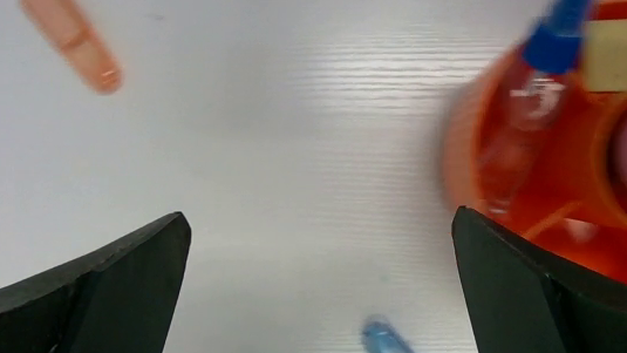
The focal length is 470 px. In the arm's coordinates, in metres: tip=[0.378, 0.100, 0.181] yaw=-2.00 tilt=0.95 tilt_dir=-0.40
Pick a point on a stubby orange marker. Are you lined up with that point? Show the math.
Stubby orange marker: at (48, 5)
Spot straight below the gripper: (338, 208)
Error right in the picture ≈ -0.188 m
Error up in the picture ≈ 0.134 m
Picture right, in the arm's axes = (cos(yaw), sin(yaw)) = (cos(-2.00), sin(-2.00)) = (-0.416, -0.909)
Picture up, in the arm's axes = (-sin(yaw), cos(yaw)) = (0.909, -0.416)
Move = error right · picture right + error up · picture up = -0.188 · (-0.416, -0.909) + 0.134 · (0.909, -0.416) = (0.200, 0.115) m
Target = tip + move = (0.378, 0.100) + (0.200, 0.115) = (0.578, 0.215) m
Distance to move = √(0.200² + 0.115²) = 0.231 m
Lined up (within 0.02 m)? 0.231 ≥ 0.02, so no
